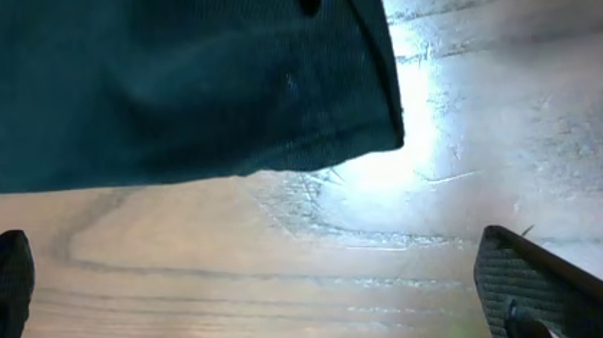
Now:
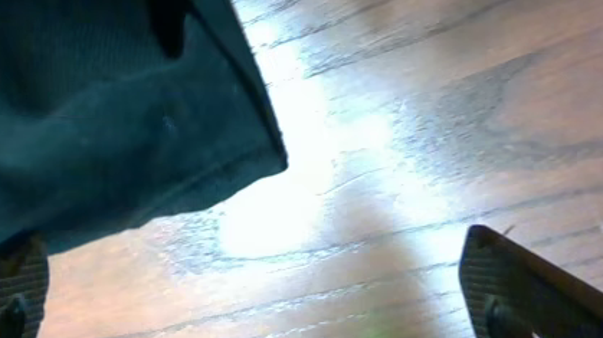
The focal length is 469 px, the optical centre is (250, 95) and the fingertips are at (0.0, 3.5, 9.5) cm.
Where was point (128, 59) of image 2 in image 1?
[264, 12]
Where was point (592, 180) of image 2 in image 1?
out of view
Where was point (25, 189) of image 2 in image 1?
[149, 120]
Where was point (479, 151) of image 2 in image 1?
out of view
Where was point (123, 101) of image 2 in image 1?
[250, 52]
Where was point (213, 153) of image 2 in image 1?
[329, 118]
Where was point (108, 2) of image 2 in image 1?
out of view
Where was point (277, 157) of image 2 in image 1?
[393, 134]
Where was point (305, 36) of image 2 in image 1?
[448, 12]
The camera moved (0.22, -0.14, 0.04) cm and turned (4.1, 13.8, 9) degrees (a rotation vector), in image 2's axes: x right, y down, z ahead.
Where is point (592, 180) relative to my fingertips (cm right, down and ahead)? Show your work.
Match in image 1: out of view, so can't triangulate
Estimated depth ≈ 14.5 cm
Right of the camera = (x - centre x) × depth / focal length = (592 - 250) × 14.5 / 469 = 10.6 cm
Down from the camera = (y - centre y) × depth / focal length = (180 - 95) × 14.5 / 469 = 2.6 cm
Offset = (right, down, depth) - fingertips = (10.6, 2.6, 14.5) - (0.0, 3.5, 9.5) = (10.6, -0.9, 5.0) cm
Between the fingers? no
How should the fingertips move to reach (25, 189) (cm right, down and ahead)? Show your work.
Match in image 1: (149, 120)
Lens distortion: small
Without the rotation = (149, 120) rotated by (-4.1, -13.8, -9) degrees = (29, 184)
Shift in y = 184 - 189 = -5 px, too small to triangulate
Estimated depth ≈ 14.9 cm
Right of the camera = (x - centre x) × depth / focal length = (25 - 250) × 14.9 / 469 = -7.1 cm
Down from the camera = (y - centre y) × depth / focal length = (189 - 95) × 14.9 / 469 = 3.0 cm
Offset = (right, down, depth) - fingertips = (-7.1, 3.0, 14.9) - (0.0, 3.5, 9.5) = (-7.1, -0.5, 5.4) cm
Between the fingers? no
